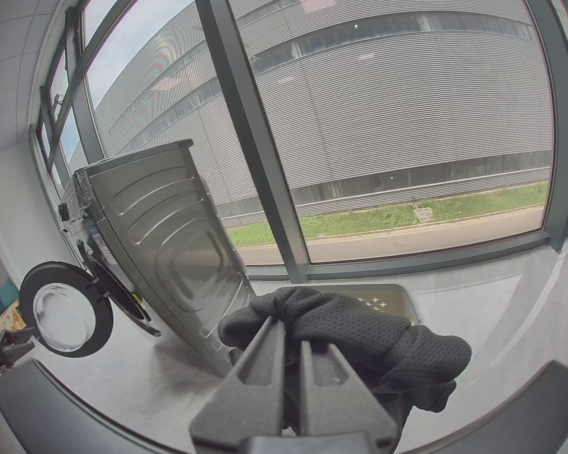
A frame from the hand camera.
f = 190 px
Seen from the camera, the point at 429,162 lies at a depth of 24 inches.
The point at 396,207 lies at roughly 30 inches from the camera.
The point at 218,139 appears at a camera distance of 32 inches.
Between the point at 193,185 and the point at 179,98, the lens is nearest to the point at 193,185.
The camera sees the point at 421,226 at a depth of 30 inches.
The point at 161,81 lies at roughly 29 inches from the camera.
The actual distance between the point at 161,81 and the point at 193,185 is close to 30 inches.
